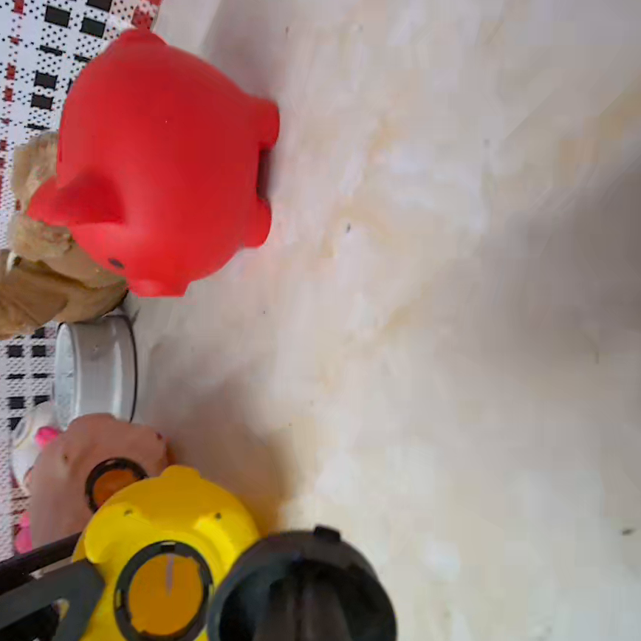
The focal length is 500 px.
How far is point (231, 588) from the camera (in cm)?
9.6
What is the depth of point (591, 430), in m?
0.140
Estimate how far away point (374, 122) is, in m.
0.215
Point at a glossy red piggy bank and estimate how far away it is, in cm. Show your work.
Position in the image: (166, 135)
Edge pixels: (105, 265), (222, 74)
Size in pixels = √((222 − 105)² + (265 − 74)²) = 224 px
True size ≈ 10.8 cm
Distance = focal length × true size / size in pixels = 500 × 10.8 / 224 = 24.1 cm
